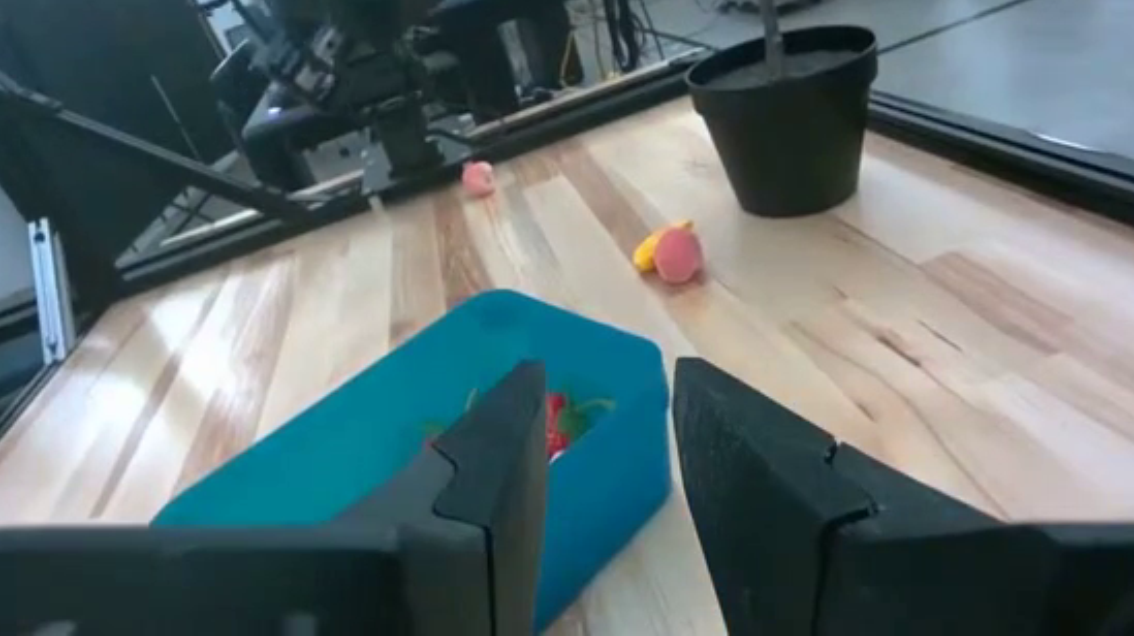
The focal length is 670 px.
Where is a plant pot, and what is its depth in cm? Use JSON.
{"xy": [785, 126], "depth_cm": 41.2}
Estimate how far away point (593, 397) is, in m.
0.31
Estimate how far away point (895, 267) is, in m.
0.37
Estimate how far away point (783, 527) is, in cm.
6.6
